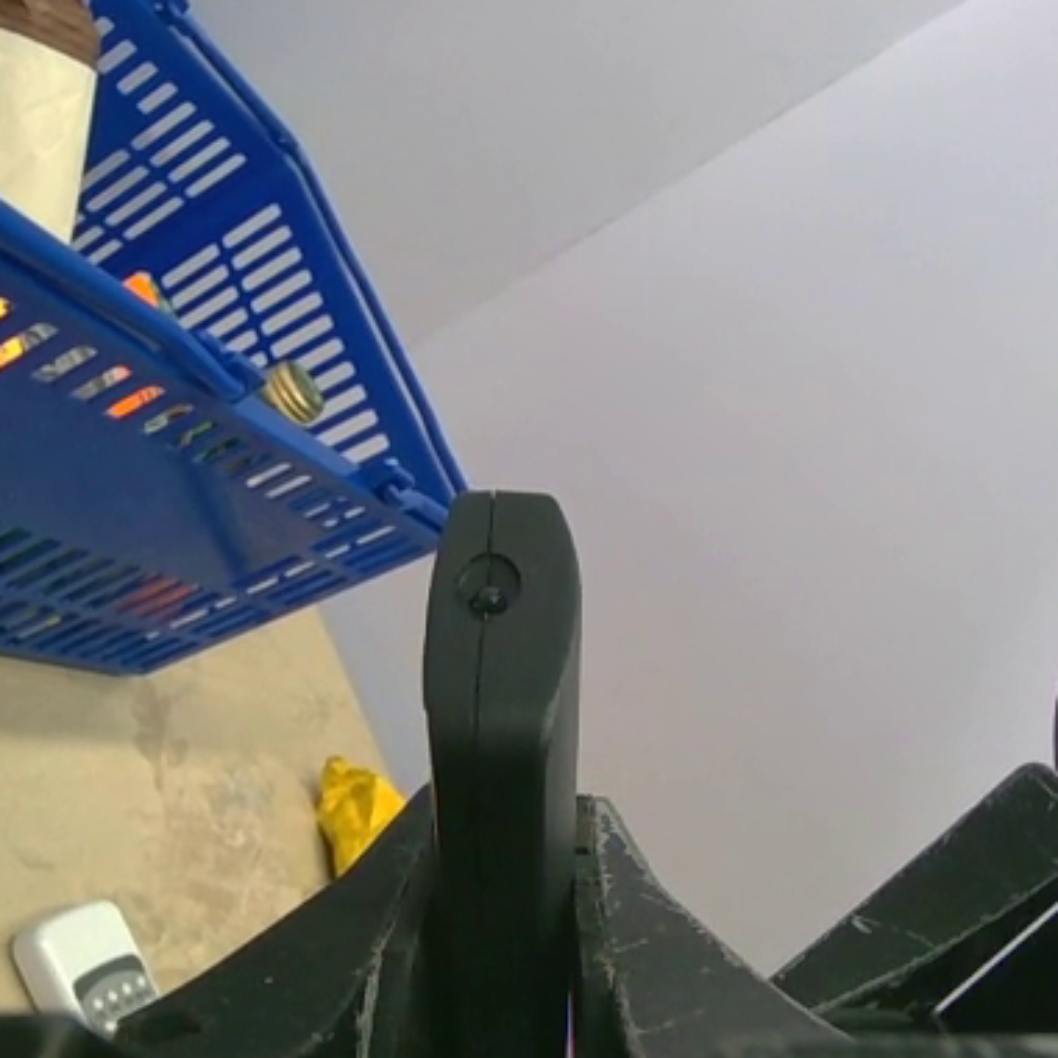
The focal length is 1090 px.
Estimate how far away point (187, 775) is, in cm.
59.1
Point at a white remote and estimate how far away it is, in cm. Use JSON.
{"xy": [79, 959], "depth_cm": 42.5}
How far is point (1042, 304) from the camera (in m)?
0.824
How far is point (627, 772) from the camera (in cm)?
85.1
